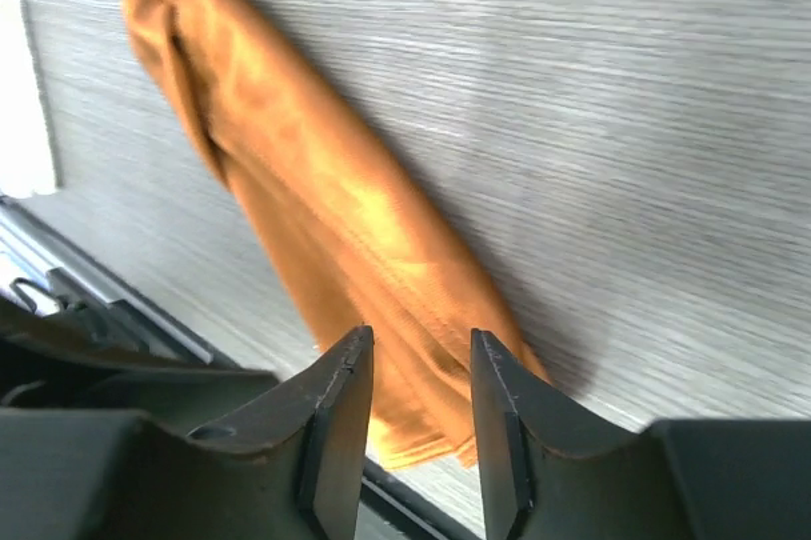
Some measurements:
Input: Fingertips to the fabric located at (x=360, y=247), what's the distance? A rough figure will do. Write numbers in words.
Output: eight centimetres
